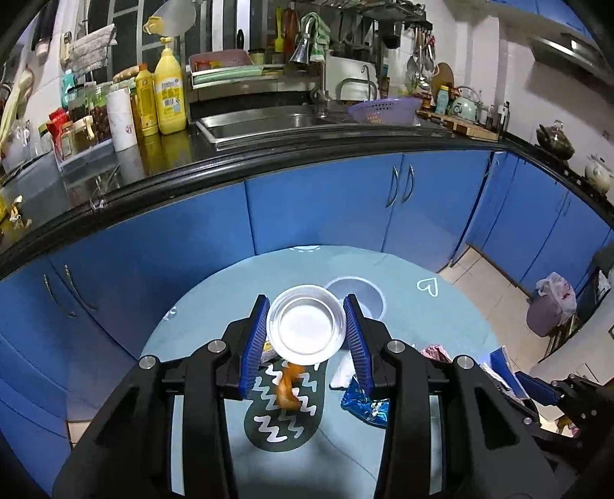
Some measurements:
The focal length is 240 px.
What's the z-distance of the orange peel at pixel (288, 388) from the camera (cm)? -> 23.6 cm, roughly.
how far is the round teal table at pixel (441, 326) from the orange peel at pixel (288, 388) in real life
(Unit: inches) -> It's about 9.6 in.
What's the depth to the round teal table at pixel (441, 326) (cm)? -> It's about 30.8 cm away.
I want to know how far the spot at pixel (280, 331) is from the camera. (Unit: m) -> Roughly 0.120 m.
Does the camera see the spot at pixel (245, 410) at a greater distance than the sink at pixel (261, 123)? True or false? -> False
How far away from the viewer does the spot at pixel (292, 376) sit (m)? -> 0.255 m from the camera.
